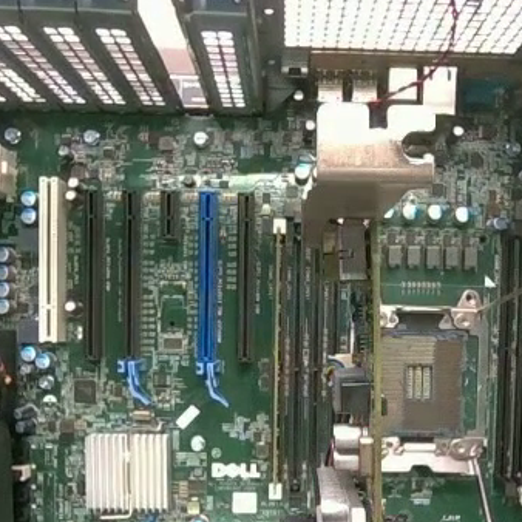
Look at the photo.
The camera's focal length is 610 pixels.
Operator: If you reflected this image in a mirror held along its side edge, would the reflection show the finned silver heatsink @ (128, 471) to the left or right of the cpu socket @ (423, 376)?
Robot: Right
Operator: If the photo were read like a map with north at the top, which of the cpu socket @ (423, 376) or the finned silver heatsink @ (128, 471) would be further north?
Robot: The cpu socket
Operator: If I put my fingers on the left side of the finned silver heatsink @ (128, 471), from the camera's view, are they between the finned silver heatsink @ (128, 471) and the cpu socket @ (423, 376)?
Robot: No
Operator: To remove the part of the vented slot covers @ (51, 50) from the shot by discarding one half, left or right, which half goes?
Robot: Left
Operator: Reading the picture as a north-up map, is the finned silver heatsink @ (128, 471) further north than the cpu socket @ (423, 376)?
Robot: No
